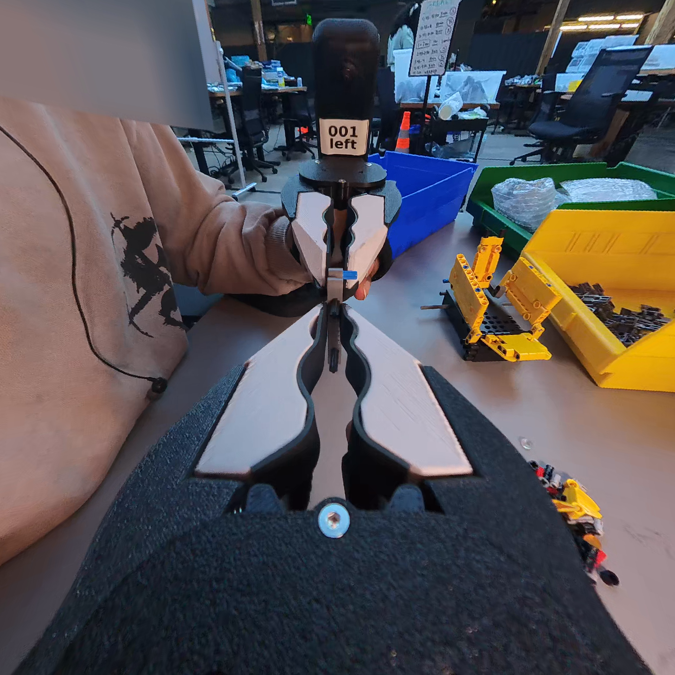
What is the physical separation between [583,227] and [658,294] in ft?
0.503

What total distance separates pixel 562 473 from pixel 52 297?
1.276ft

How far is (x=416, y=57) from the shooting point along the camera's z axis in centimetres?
174.6

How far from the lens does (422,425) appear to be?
0.074 meters

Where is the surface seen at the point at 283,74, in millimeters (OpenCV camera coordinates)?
(-752, -3666, 3945)

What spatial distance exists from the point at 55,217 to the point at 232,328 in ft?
0.591

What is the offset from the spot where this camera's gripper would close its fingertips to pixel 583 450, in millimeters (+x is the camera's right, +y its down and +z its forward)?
(200, 106, 78)

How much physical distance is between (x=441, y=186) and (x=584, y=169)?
32.6 cm

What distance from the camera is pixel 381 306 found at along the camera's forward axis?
380 millimetres

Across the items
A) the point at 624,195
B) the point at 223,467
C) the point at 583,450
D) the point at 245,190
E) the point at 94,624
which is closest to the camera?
the point at 94,624

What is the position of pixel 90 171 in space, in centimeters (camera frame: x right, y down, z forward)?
(-20.2, -13.6, 23.3)

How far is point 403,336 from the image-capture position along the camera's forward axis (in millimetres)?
335

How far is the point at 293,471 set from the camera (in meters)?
0.070

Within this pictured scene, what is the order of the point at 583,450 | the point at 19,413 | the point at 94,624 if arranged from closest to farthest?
the point at 94,624, the point at 19,413, the point at 583,450

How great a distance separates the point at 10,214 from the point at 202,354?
6.99 inches

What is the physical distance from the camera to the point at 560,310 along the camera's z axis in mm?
305

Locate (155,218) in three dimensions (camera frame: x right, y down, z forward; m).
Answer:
(-0.207, -0.135, 0.321)

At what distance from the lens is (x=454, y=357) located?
0.308 m

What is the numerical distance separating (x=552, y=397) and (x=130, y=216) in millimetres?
434

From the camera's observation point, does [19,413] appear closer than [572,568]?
No

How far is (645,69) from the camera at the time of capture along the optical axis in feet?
7.778

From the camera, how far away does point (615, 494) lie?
0.674ft

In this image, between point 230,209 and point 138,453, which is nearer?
point 138,453

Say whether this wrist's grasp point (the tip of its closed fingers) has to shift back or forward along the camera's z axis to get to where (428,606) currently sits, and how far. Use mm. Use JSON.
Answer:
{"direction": "back", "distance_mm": 111}

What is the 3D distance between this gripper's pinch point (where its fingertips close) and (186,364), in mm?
225

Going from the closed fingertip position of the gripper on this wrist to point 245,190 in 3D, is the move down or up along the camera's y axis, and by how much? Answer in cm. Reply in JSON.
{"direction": "up", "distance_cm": 151.3}

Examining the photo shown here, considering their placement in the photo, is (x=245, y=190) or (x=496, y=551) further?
(x=245, y=190)
